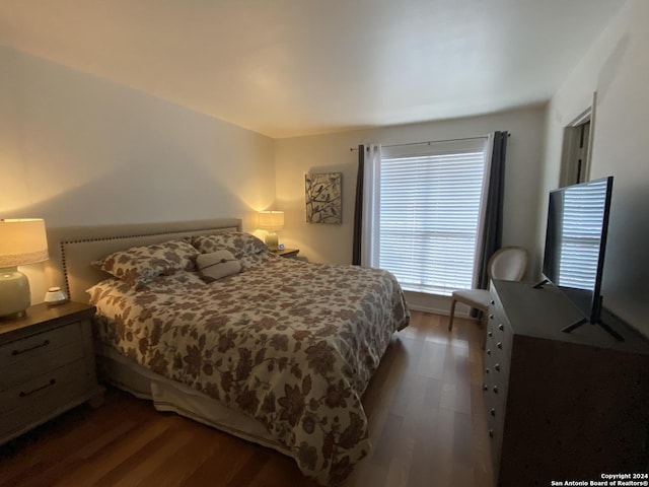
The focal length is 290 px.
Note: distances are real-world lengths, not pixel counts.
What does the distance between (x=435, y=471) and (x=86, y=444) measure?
1.95 m

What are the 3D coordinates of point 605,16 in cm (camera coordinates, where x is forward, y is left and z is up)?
(153, -149, 120)

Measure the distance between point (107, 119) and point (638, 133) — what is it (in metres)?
3.40

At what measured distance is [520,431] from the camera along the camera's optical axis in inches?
48.9

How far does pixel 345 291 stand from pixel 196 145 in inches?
91.0

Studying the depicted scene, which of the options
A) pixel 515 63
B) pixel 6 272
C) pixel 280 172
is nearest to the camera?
pixel 6 272

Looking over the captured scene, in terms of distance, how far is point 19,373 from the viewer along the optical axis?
1.61 metres

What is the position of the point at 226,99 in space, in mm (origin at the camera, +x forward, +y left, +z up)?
(2752, 936, 1373)

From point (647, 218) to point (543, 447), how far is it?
1057 mm

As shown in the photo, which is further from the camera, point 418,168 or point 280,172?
point 280,172

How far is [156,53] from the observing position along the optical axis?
1897 mm

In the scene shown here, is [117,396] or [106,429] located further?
[117,396]

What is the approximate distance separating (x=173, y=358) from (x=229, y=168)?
8.22 ft

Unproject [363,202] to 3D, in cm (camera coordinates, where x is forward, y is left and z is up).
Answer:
(381, -52, 54)

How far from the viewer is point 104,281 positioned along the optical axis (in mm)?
2242

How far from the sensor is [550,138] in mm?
2719

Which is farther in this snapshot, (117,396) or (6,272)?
(117,396)

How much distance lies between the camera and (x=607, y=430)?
113 centimetres

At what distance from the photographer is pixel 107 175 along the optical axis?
7.90ft

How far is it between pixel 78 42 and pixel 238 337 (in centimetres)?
206

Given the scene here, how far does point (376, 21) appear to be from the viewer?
1.56 metres

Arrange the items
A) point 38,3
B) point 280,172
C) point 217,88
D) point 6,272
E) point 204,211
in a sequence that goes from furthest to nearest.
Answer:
point 280,172 → point 204,211 → point 217,88 → point 6,272 → point 38,3

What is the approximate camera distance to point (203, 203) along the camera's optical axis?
10.7 feet
